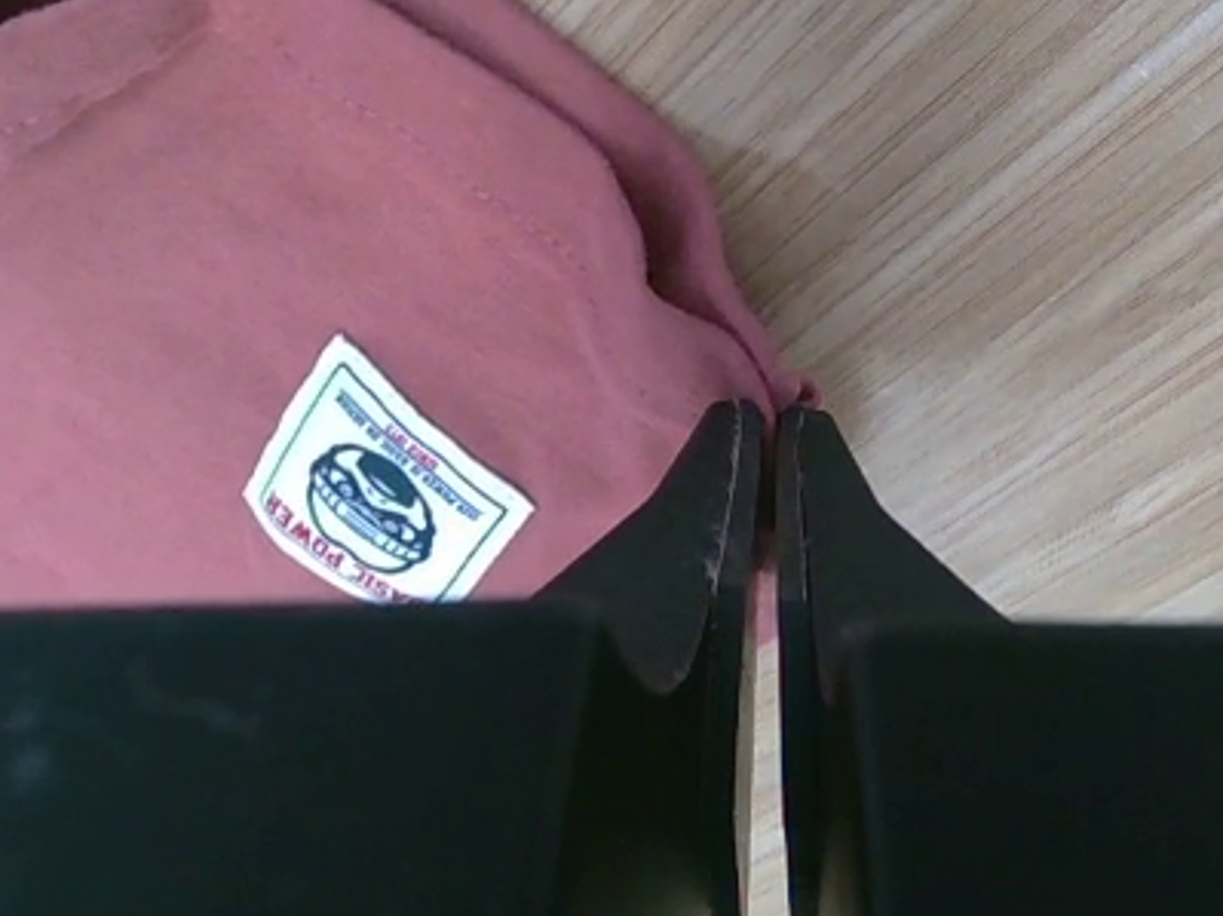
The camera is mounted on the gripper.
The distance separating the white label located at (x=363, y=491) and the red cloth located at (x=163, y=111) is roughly 63 mm.
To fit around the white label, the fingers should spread 39 mm.
